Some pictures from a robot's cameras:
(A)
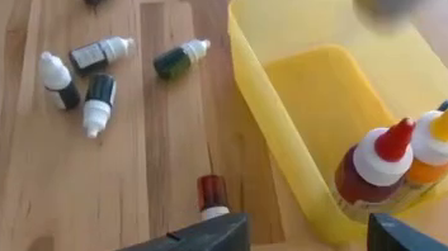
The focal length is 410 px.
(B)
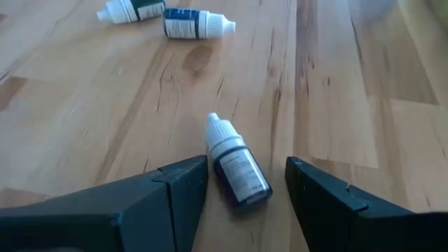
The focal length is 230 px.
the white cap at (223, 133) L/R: left
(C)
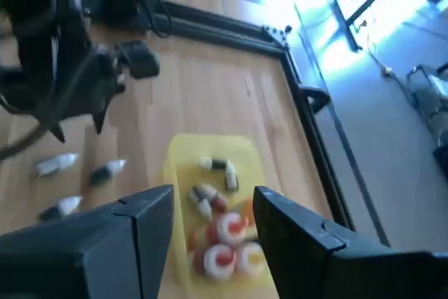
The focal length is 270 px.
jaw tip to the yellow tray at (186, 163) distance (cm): 29.5
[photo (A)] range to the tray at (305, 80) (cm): 34.5
